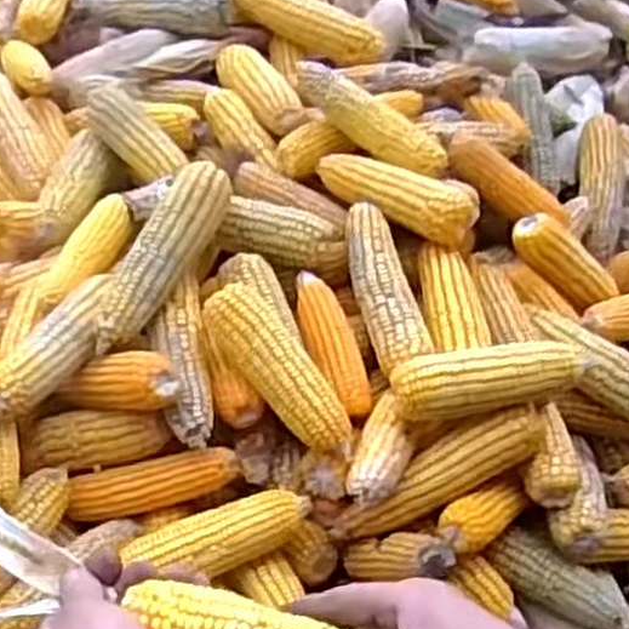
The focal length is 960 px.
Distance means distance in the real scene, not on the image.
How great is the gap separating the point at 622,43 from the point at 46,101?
725mm

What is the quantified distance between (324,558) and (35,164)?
0.571 m

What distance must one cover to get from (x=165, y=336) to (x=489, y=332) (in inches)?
11.54

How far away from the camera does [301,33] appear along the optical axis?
117.5 cm

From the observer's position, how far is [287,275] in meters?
0.928

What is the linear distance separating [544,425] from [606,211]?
336mm

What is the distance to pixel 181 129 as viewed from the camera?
1.104 metres

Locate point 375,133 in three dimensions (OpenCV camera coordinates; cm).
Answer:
(6.0, -17.9, 99.5)

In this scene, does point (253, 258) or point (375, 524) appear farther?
point (253, 258)

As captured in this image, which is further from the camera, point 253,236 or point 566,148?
point 566,148

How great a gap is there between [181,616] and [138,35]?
3.055 ft

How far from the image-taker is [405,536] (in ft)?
2.690

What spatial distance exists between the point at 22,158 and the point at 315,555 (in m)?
0.578

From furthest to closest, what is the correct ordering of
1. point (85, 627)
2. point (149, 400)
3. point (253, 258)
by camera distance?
point (253, 258) → point (149, 400) → point (85, 627)

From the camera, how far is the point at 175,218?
86.7 centimetres

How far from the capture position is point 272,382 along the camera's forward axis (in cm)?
81.1

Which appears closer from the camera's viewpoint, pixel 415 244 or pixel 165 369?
pixel 165 369

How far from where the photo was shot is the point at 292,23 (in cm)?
116.7

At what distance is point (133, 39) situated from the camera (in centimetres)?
120.6

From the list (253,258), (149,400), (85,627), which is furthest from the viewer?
(253,258)

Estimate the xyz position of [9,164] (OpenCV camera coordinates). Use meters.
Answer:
(-0.349, -0.169, 1.119)

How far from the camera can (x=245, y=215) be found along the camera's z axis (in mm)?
923

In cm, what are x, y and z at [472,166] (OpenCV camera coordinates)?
(16.3, -15.1, 102.6)
